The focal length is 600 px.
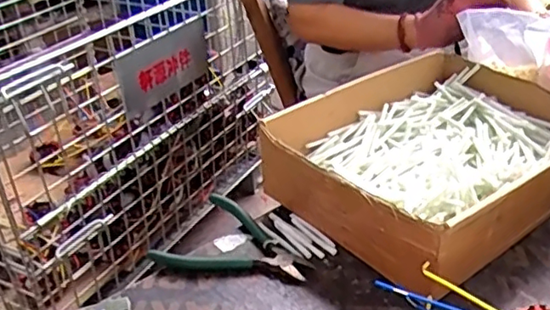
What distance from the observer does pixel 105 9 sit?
1817 mm

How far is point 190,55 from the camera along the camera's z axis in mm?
1176

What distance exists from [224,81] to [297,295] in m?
0.858

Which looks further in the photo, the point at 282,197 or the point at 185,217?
the point at 185,217

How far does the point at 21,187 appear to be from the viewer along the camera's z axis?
1.510 metres

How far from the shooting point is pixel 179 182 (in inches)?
50.67

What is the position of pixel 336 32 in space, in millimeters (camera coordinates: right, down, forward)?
(103, -206, 1012)

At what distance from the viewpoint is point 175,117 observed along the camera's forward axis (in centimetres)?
119.7

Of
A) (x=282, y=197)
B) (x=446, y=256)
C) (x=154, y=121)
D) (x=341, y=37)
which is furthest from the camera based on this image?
(x=154, y=121)

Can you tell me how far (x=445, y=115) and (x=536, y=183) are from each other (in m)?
0.194

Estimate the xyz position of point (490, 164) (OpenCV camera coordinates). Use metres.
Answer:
(0.220, 0.009, 0.601)

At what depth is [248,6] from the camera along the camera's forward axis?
123.6cm

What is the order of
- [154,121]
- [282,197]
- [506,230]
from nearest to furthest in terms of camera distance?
[506,230]
[282,197]
[154,121]

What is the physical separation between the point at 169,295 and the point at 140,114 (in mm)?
662

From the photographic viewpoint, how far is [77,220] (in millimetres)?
1063

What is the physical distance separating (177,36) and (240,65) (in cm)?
28.9

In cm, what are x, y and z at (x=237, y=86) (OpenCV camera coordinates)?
(-8.5, -15.8, 138.9)

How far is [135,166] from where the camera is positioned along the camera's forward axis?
3.736ft

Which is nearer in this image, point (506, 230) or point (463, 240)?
point (463, 240)

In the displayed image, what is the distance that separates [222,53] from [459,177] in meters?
0.890

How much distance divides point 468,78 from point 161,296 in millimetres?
462

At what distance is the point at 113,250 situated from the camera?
116.3 cm

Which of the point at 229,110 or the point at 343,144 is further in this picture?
the point at 229,110
